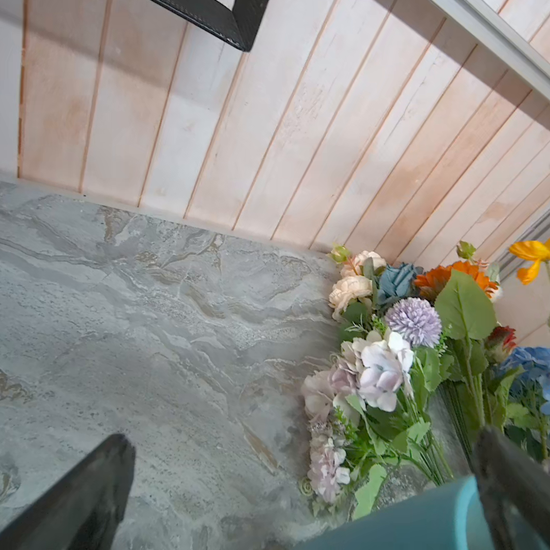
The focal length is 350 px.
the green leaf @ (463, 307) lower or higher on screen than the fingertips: higher
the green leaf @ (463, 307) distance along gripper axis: 0.306m
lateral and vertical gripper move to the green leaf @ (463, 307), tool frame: 0.215m right and 0.176m down
